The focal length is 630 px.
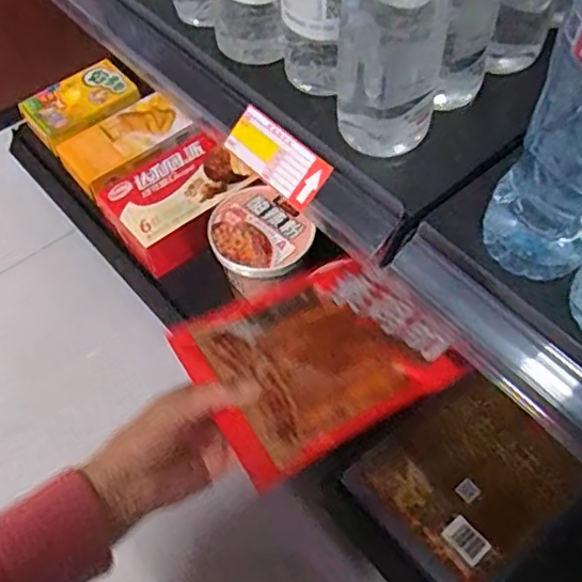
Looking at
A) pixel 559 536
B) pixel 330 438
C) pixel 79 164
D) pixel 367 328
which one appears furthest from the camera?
pixel 79 164

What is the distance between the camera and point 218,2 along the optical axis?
501 millimetres

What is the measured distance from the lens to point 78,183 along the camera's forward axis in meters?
0.79

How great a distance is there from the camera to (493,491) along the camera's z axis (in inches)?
24.11

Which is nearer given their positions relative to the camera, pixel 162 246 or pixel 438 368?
pixel 438 368

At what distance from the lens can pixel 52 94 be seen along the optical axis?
0.88m

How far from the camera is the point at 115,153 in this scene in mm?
813

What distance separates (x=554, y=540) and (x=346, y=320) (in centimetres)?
30.5

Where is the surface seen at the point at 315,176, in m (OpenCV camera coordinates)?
(0.017, -0.080, 0.445)

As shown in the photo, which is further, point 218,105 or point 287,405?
point 218,105

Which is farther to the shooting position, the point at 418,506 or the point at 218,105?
the point at 418,506

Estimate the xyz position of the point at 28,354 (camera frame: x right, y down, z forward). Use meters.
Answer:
(-0.329, 0.079, 0.790)

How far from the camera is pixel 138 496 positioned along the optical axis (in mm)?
428

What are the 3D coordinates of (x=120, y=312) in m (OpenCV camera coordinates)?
(-0.217, 0.027, 0.802)

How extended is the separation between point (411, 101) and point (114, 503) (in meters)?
0.33

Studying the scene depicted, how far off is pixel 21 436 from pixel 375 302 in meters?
0.50

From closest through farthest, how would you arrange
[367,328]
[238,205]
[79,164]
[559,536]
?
1. [367,328]
2. [559,536]
3. [238,205]
4. [79,164]

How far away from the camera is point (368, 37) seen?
391 mm

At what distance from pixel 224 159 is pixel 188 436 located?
41.8cm

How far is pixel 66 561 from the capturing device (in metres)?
0.40

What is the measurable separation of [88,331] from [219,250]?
9.64 inches

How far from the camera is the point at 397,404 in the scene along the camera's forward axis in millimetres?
451

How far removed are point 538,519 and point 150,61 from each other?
21.76 inches
